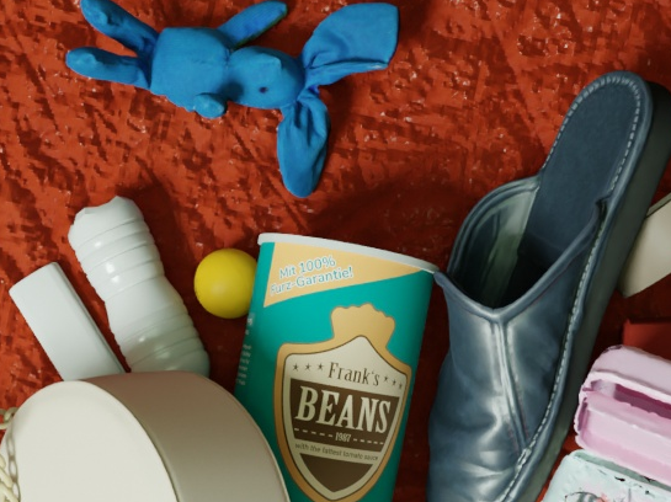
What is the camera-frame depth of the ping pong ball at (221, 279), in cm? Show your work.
Edge pixels: (225, 248), (225, 319)
Actual size parallel to the image plane: about 4.0 cm
Size in the image = 319 - 248 = 71 px
Focal length: about 1130 px
Depth = focal length * actual size / size in the image = 1130 * 4.0 / 71 = 63.7 cm
